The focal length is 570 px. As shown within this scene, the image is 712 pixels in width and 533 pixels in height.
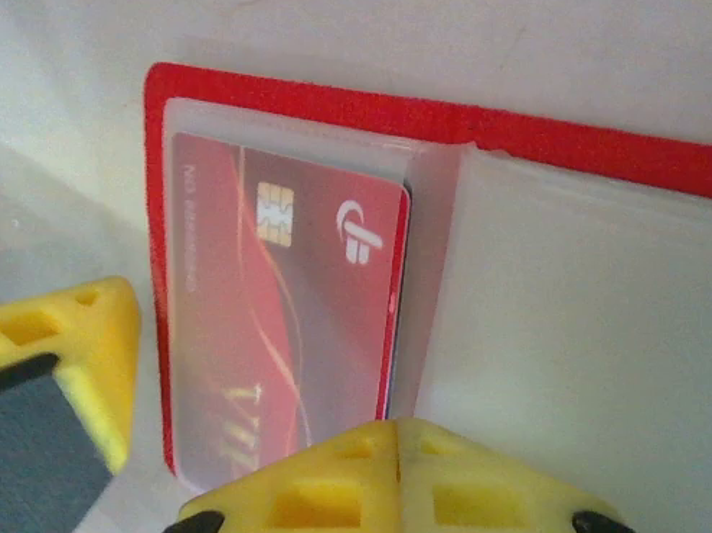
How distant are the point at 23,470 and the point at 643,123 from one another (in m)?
0.115

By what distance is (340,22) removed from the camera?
0.098 m

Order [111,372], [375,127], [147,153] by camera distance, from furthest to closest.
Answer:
[147,153] > [111,372] > [375,127]

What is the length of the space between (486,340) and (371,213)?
0.028 metres

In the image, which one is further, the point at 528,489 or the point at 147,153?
the point at 147,153

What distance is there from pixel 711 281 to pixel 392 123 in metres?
0.054

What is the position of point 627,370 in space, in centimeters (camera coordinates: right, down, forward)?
(4.0, 1.5, 8.1)

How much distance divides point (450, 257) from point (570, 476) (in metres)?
0.041

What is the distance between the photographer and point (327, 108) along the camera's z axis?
102mm

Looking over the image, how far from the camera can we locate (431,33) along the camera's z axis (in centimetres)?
8.8

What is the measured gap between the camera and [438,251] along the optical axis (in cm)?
9.4

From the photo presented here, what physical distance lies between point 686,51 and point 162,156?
0.357ft

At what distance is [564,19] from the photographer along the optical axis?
2.97 inches

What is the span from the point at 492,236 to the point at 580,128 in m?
0.021

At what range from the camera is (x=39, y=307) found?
119 millimetres

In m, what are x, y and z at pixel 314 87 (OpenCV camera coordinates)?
(-0.007, -0.033, 0.103)

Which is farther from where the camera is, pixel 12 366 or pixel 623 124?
pixel 12 366

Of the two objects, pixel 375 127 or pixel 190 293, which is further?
pixel 190 293

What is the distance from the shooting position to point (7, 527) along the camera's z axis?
0.105 meters

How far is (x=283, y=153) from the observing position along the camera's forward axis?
0.337ft

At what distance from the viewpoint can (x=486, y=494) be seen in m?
0.072

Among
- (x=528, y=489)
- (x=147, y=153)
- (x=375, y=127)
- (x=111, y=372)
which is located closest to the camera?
(x=528, y=489)

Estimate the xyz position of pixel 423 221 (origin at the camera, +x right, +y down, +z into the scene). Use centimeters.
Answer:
(1.1, -0.8, 9.3)
